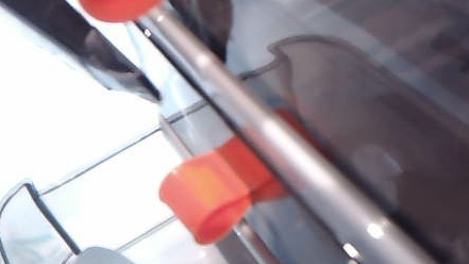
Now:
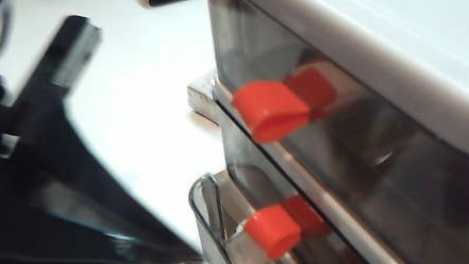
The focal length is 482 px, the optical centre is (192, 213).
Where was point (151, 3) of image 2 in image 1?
out of view
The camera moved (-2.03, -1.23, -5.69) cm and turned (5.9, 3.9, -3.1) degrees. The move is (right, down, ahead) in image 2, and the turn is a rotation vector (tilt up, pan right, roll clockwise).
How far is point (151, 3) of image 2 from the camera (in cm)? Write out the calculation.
In image 1: out of view, so can't triangulate
Estimated depth ≈ 67.4 cm
